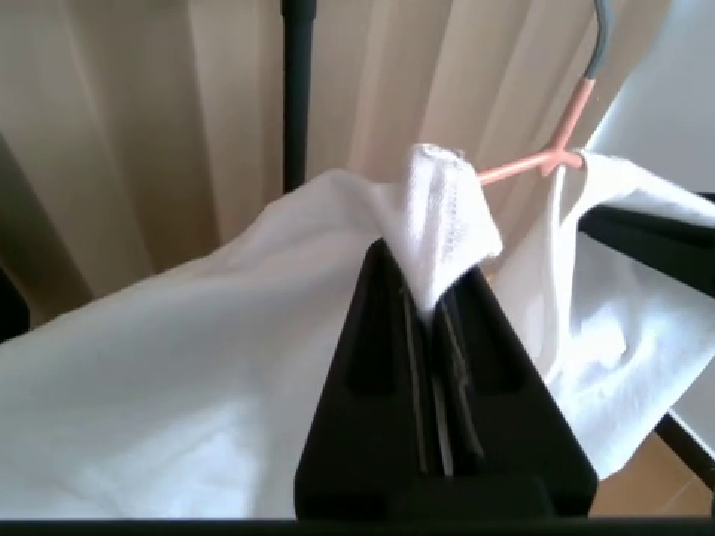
From where the picture was taken, the surface at x=633, y=23 is about 82.0 cm away.
Along the camera's viewing axis, the surface at x=443, y=67 is 74.6 cm out.
Of the surface at x=51, y=93 and the surface at x=231, y=78, the one with the larger depth is the surface at x=231, y=78.
The surface at x=172, y=227 lies at roughly 72.5 cm from the camera.
